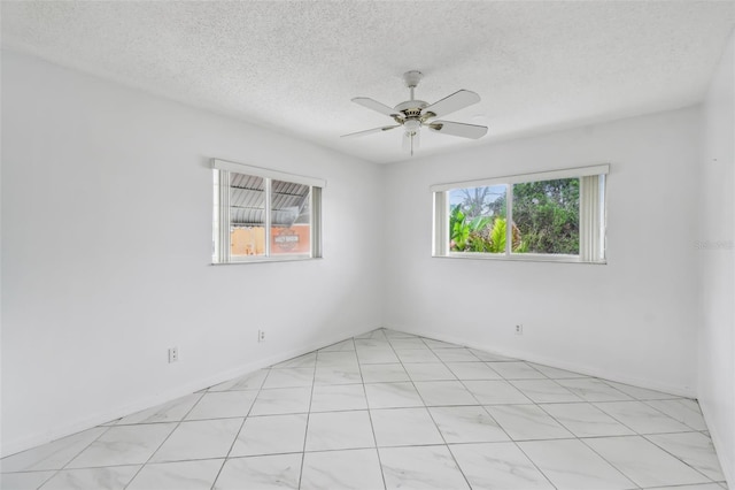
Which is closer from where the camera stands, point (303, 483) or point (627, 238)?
point (303, 483)

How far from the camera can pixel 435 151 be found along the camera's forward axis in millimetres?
4164

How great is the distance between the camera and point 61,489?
1.70 metres

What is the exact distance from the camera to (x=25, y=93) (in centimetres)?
203

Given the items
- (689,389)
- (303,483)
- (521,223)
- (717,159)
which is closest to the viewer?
(303,483)

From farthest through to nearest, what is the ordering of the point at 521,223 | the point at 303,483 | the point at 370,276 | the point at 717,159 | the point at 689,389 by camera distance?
1. the point at 370,276
2. the point at 521,223
3. the point at 689,389
4. the point at 717,159
5. the point at 303,483

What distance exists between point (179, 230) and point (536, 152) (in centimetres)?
358

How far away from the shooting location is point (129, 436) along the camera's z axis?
7.13ft

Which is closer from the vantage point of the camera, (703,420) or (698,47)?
(698,47)

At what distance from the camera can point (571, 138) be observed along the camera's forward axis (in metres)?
3.31

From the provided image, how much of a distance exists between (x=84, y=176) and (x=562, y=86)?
344 centimetres

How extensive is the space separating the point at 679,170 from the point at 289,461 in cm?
371

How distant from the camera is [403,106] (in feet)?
6.98

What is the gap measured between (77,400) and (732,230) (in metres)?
4.13

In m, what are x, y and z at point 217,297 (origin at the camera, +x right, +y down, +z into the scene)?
(-1.37, 0.48, 3.01)

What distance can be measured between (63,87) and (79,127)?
0.25 meters

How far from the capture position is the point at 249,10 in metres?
1.64

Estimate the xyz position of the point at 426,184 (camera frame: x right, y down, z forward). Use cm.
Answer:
(80, -81, 443)

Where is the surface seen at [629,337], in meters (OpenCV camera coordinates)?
(2.40, 0.85, 3.01)

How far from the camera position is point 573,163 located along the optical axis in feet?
10.8

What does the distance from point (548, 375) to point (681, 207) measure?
1.86 meters

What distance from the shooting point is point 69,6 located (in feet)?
5.30

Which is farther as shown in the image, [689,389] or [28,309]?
[689,389]
